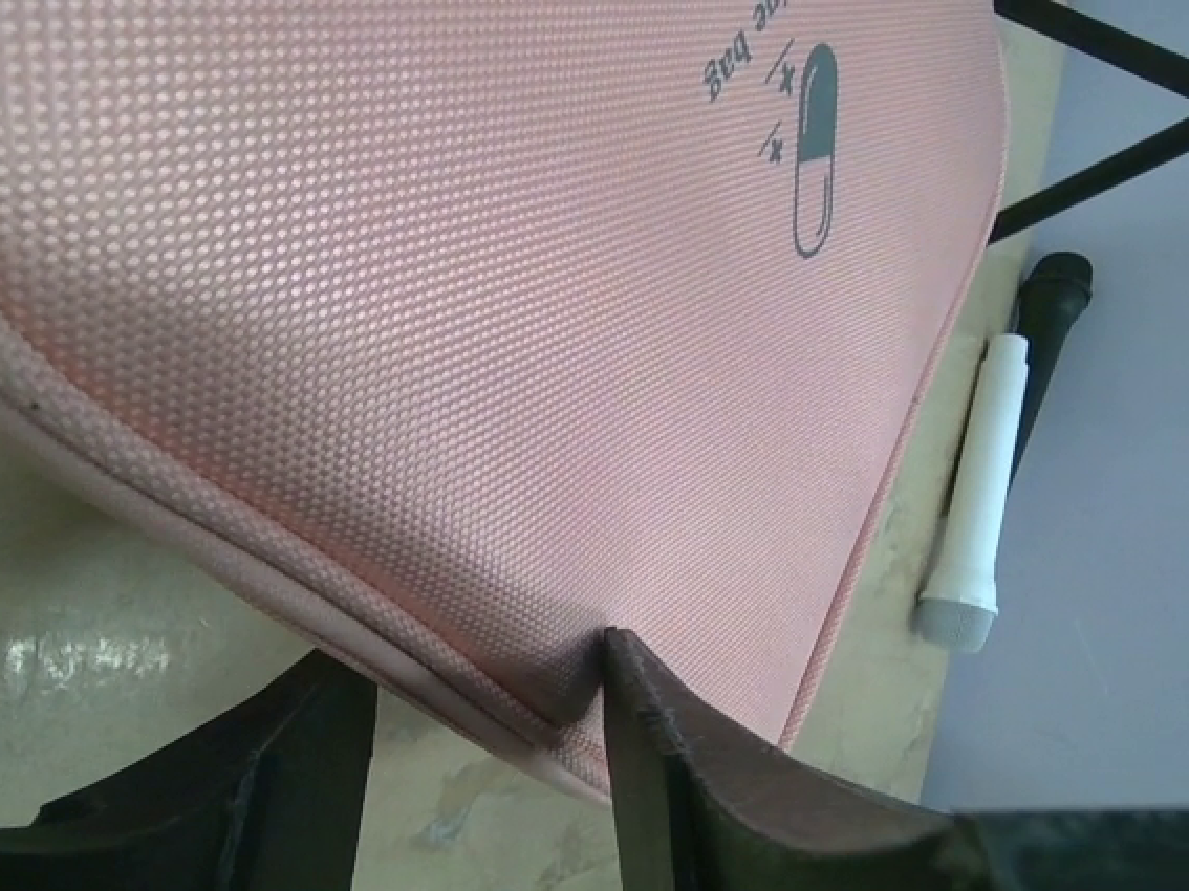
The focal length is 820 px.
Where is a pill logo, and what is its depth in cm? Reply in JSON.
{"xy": [818, 99], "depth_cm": 16.6}
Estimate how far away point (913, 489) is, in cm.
53.7
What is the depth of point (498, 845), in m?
0.277
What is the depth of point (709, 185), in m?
0.145
